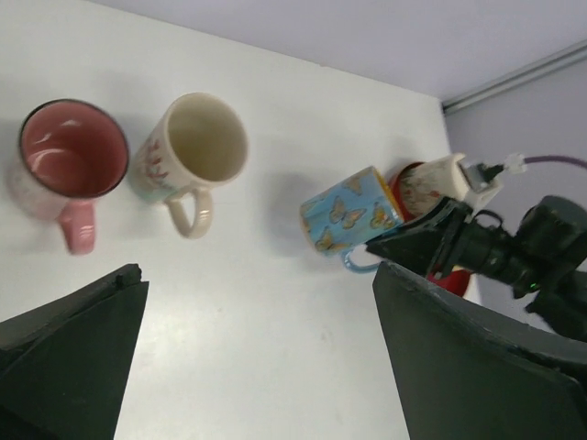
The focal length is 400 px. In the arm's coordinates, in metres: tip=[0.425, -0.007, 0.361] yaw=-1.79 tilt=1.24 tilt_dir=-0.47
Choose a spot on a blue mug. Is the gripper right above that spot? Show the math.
Blue mug: pixel (350, 214)
Spot straight below the gripper: (77, 314)
Offset right in the picture ~ 0.268 m
Offset up in the picture ~ 0.122 m
Picture right, in the arm's axes = (cos(yaw), sin(yaw)) = (cos(-1.79), sin(-1.79)) = (-0.217, -0.976)
Picture up, in the arm's axes = (-sin(yaw), cos(yaw)) = (0.976, -0.217)
Move = offset right * picture right + offset up * picture up = 0.268 * (-0.217, -0.976) + 0.122 * (0.976, -0.217) = (0.061, -0.288) m
Target = tip + move = (0.425, -0.007) + (0.061, -0.288) = (0.486, -0.295) m
Distance to move = sqrt(0.061**2 + (-0.288)**2) = 0.294 m
Lined up (within 0.02 m)? 0.294 >= 0.02, so no
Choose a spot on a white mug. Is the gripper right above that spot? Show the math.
White mug: pixel (196, 142)
Spot straight below the gripper: (77, 314)
Offset right in the picture ~ 0.086 m
Offset up in the picture ~ 0.189 m
Picture right, in the arm's axes = (cos(yaw), sin(yaw)) = (cos(-1.79), sin(-1.79)) = (-0.217, -0.976)
Picture up, in the arm's axes = (-sin(yaw), cos(yaw)) = (0.976, -0.217)
Move = offset right * picture right + offset up * picture up = 0.086 * (-0.217, -0.976) + 0.189 * (0.976, -0.217) = (0.166, -0.125) m
Target = tip + move = (0.425, -0.007) + (0.166, -0.125) = (0.591, -0.132) m
Distance to move = sqrt(0.166**2 + (-0.125)**2) = 0.208 m
Lined up (within 0.02 m)? 0.208 >= 0.02, so no
